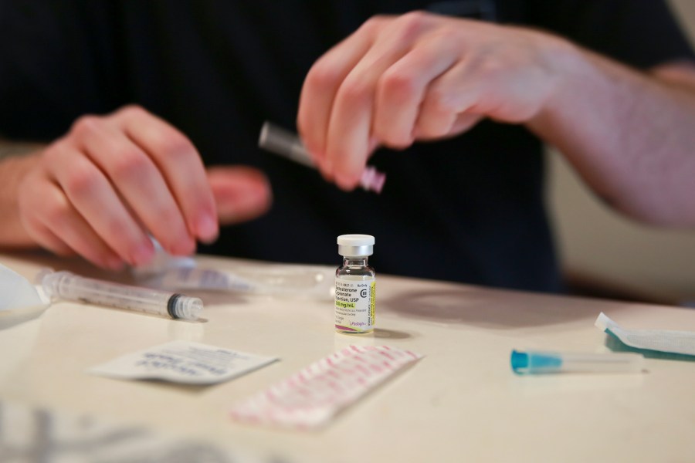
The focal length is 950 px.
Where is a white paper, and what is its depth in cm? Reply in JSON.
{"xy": [182, 363], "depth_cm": 34.9}
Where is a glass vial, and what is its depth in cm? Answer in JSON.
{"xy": [354, 285], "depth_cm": 39.2}
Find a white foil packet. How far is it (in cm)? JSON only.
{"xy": [323, 387], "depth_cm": 33.1}
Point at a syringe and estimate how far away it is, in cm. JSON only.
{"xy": [119, 295], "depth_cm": 43.1}
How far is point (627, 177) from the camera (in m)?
0.566
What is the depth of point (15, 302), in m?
0.406
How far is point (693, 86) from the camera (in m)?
0.601
